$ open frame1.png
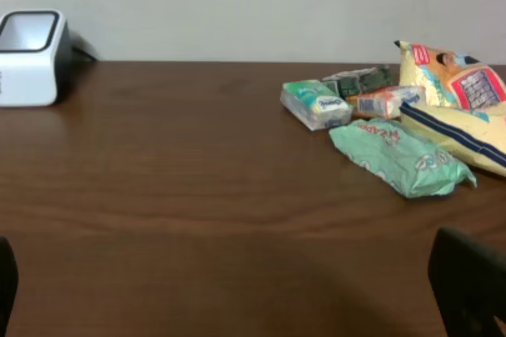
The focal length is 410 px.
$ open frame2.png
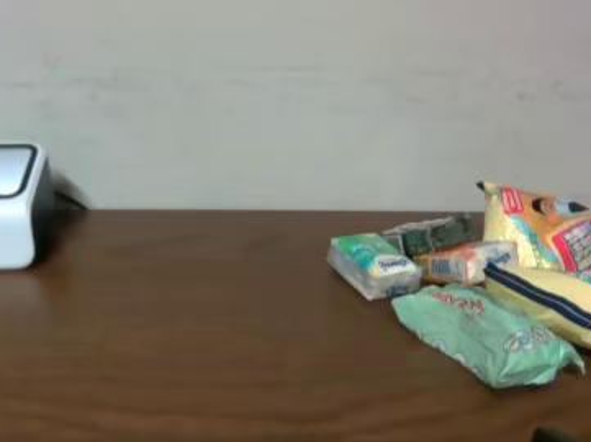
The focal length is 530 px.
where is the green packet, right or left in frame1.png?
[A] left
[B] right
B
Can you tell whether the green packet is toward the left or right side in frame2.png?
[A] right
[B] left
A
